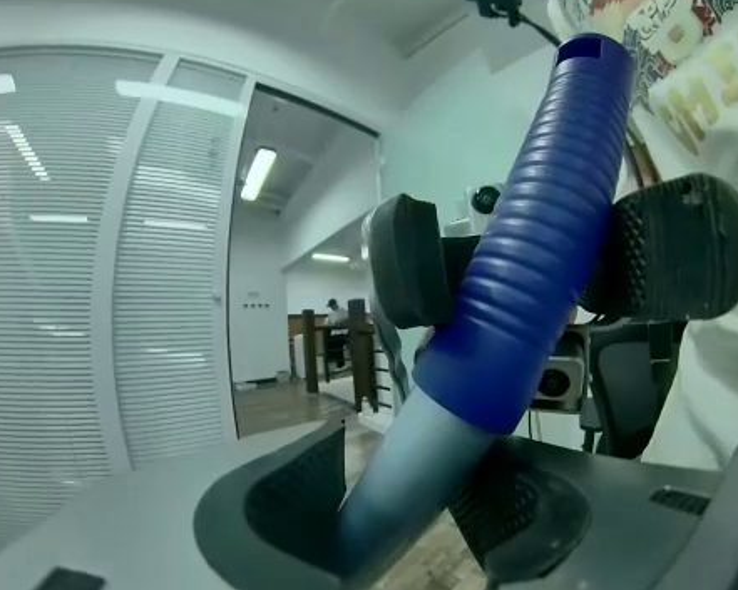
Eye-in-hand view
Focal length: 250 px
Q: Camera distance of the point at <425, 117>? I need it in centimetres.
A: 128.1 centimetres
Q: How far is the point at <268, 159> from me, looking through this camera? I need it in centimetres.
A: 281.6 centimetres
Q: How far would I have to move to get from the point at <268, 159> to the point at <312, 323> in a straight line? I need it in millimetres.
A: 2517 millimetres
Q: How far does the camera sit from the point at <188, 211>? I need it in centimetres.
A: 95.1 centimetres
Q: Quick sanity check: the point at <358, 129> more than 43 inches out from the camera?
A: Yes
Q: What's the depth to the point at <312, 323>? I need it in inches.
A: 162.2 inches
